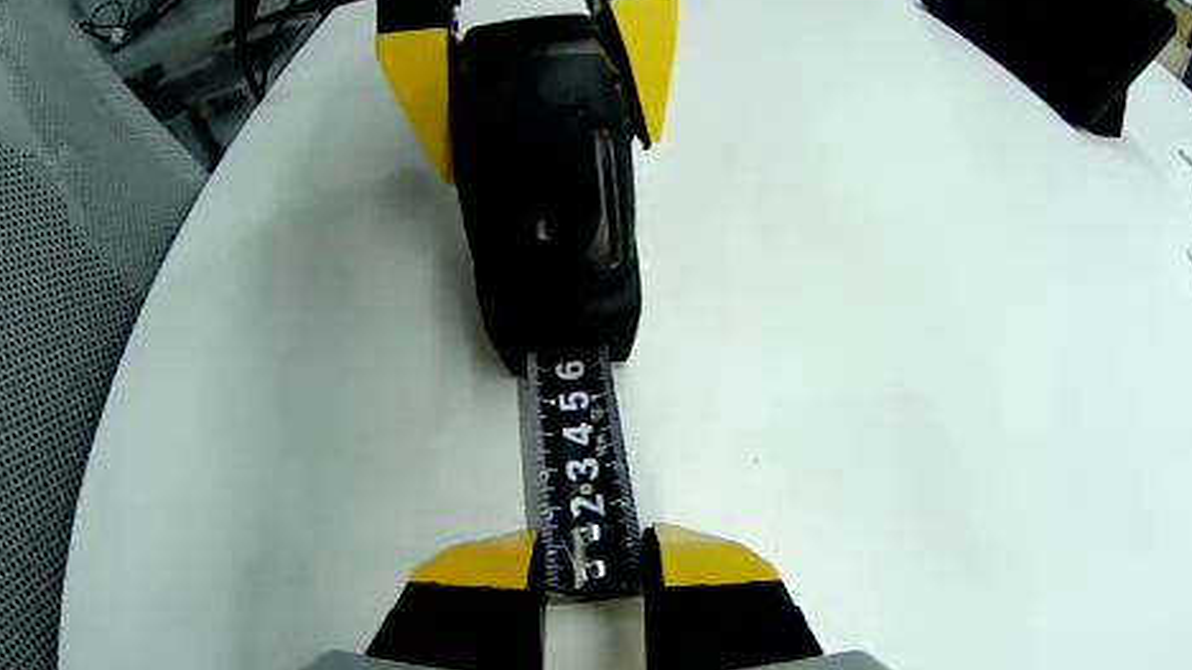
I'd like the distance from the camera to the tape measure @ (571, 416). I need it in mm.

approx. 136 mm

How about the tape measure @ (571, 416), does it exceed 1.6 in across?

no

